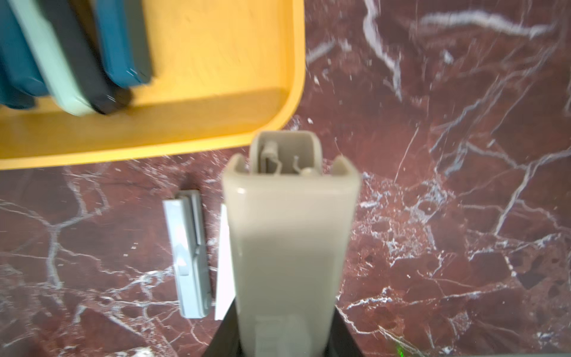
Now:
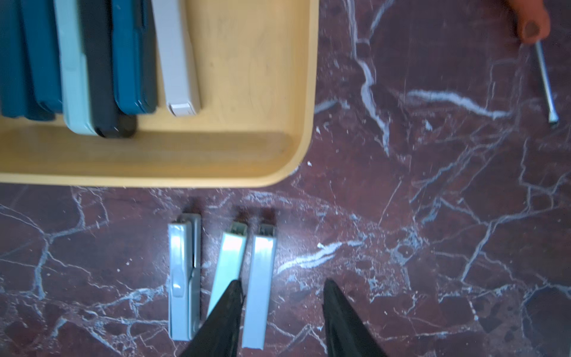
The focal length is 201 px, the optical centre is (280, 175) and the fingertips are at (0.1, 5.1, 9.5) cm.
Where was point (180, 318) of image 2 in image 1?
[190, 296]
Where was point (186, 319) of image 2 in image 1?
[196, 298]
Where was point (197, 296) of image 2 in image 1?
[205, 274]
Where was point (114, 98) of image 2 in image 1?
[103, 68]
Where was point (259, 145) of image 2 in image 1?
[252, 105]
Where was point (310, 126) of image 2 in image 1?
[301, 74]
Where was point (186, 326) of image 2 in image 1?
[196, 304]
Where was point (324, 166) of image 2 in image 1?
[327, 121]
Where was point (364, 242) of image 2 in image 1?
[379, 202]
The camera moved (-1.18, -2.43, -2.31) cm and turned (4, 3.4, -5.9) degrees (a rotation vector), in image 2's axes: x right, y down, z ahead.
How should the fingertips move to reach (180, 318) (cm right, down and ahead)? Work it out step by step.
Match in image 1: (190, 296)
Lens distortion: small
With the camera's turn undone = (190, 296) rotated by (-4, -3.4, 5.9) degrees = (157, 309)
Disparity in x = 157 - 180 = -23 px
Pixels from centre = 157 - 280 = -123 px
Depth = (focal length × move right - pixels from centre × move ahead) / disparity = (201 × (-1.18) - (-123) × (-2.31)) / (-23) = (-237.18 - 284.13) / (-23) = -521.31 / (-23) = 22.7 cm
Right of the camera ≈ -11.3 cm
Down from the camera ≈ 15.1 cm
From the fingertips = (right, down, depth) - fingertips = (-11.3, 15.1, 22.7) - (0.1, 5.1, 9.5) = (-11.4, 10.0, 13.2) cm
Would the fingertips close on that exact spot? no
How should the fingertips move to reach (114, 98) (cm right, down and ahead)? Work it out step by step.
Match in image 1: (103, 68)
Lens distortion: small
With the camera's turn undone = (103, 68) rotated by (-4, -3.4, 5.9) degrees = (100, 62)
Disparity in y = 62 - 98 = -36 px
Pixels from centre = 62 - 175 = -113 px
Depth = (focal length × move down - pixels from centre × move ahead) / disparity = (201 × (-2.43) - (-113) × (-2.31)) / (-36) = (-488.43 - 261.03) / (-36) = -749.46 / (-36) = 20.8 cm
Right of the camera ≈ -17.2 cm
Down from the camera ≈ -7.5 cm
From the fingertips = (right, down, depth) - fingertips = (-17.2, -7.5, 20.8) - (0.1, 5.1, 9.5) = (-17.3, -12.6, 11.3) cm
Would the fingertips close on that exact spot? no
